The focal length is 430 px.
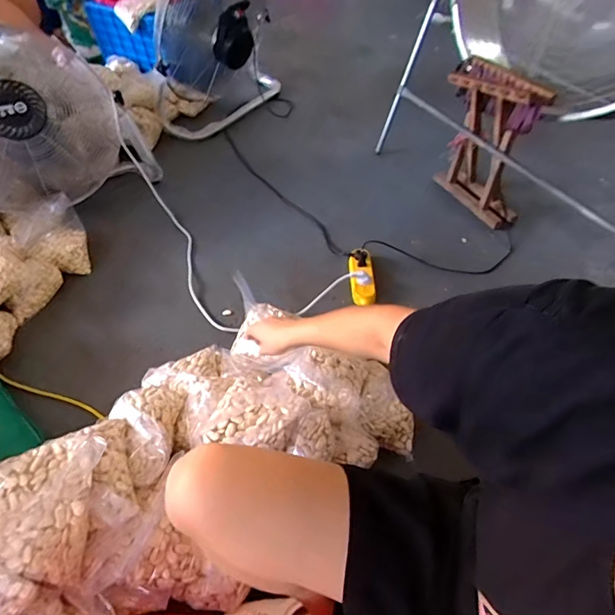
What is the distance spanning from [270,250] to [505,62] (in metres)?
0.755

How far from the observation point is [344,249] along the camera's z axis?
1.185 meters

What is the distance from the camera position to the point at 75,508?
58.3 cm

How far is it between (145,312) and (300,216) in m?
0.526

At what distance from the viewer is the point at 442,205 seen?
1.252 metres

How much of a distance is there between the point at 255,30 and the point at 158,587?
1.724 meters

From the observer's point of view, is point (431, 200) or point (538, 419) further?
point (431, 200)

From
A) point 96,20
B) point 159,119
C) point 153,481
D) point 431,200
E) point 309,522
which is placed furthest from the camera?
point 96,20

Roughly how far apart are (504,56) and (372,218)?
20.08 inches

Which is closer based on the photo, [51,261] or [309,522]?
[309,522]

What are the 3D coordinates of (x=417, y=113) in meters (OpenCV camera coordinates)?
(0.346, -0.615, 1.348)

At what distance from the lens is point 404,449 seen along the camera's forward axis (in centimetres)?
81.4

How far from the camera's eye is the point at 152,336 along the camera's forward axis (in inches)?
41.08

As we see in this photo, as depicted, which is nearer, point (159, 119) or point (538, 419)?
point (538, 419)

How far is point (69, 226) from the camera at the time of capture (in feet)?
3.962

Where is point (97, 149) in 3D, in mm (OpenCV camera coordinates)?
(-680, -509, 1377)

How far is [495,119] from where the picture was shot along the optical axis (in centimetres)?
110.1

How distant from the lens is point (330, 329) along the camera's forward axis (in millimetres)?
544

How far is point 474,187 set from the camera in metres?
1.283

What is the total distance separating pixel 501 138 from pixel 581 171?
0.745 ft

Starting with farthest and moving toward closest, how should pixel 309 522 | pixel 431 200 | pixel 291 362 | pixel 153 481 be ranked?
1. pixel 431 200
2. pixel 291 362
3. pixel 153 481
4. pixel 309 522

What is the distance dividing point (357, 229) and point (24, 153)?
0.946 m

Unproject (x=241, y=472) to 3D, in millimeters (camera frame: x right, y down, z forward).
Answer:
(-67, 166, 427)
